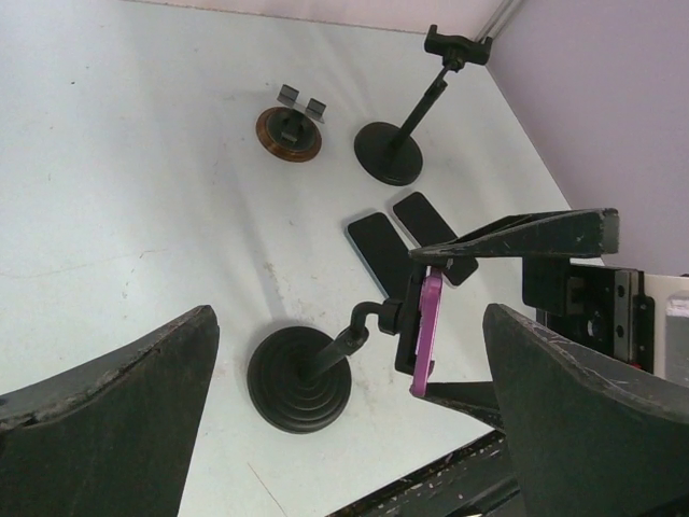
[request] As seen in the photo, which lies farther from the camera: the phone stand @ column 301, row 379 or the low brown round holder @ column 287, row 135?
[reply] My answer is the low brown round holder.
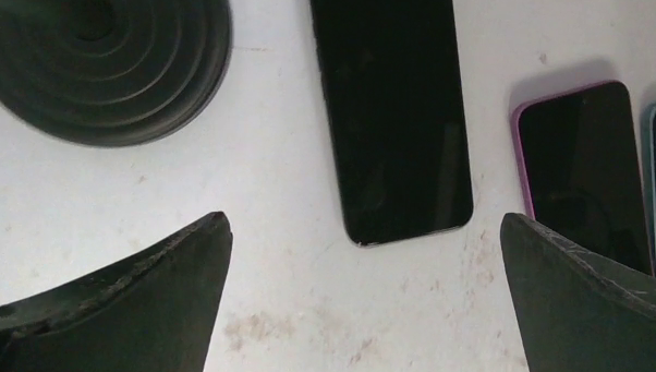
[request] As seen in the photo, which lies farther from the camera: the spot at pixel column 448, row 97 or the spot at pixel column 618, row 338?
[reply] My answer is the spot at pixel column 448, row 97.
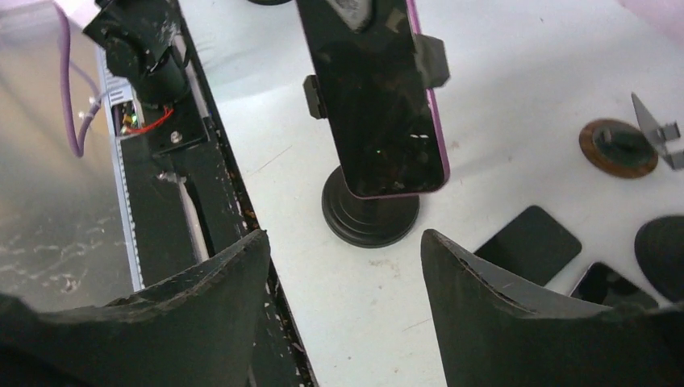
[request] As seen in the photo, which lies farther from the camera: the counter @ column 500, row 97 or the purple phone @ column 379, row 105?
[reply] My answer is the counter.
